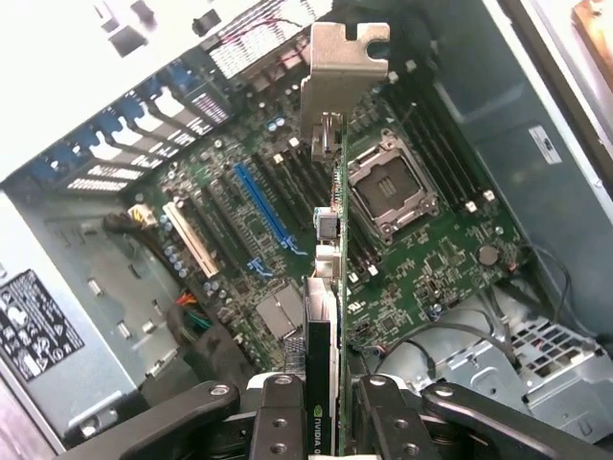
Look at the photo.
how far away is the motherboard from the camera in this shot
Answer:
Looks like 390 mm.
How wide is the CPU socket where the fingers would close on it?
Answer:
Around 74 mm, I'd say.
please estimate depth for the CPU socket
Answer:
It's 382 mm away.
